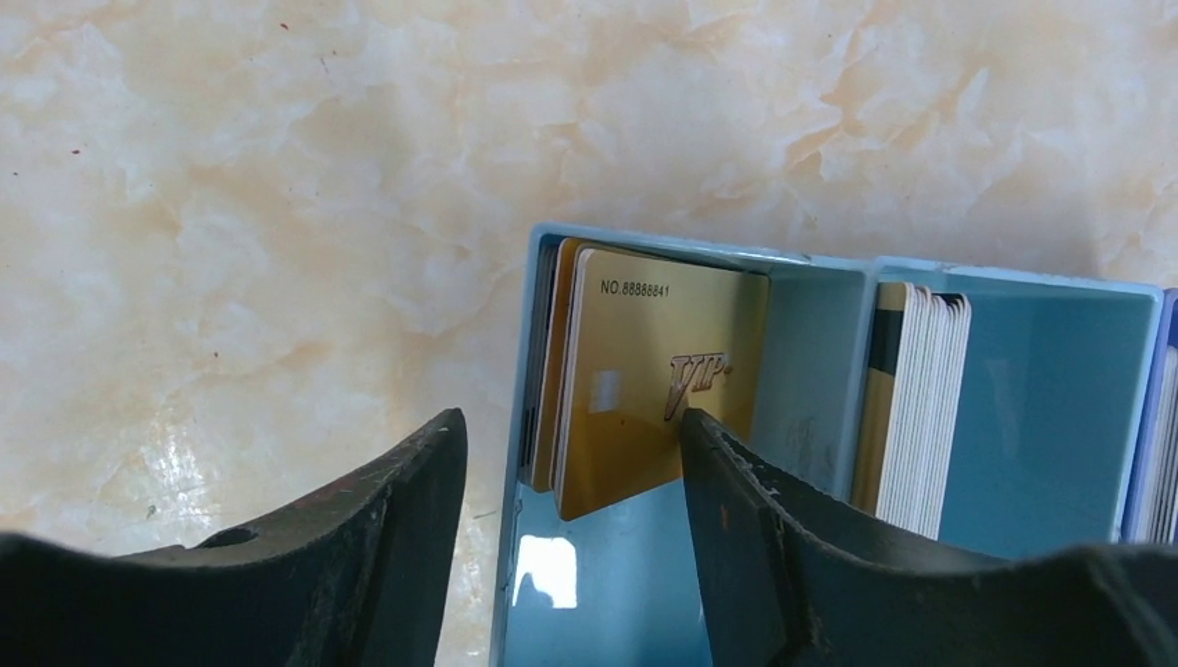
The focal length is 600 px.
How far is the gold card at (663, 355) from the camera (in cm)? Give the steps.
Physical span ≈ 5.3 cm
Opposite edges: (646, 489), (675, 262)
Apparent span = √((675 - 646)² + (489 - 262)²) = 229 px
Distance from the camera = focal length × physical span / apparent span = 600 × 5.3 / 229 = 13.9 cm
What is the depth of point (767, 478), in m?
0.098
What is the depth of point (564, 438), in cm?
11.9
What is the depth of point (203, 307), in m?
0.180
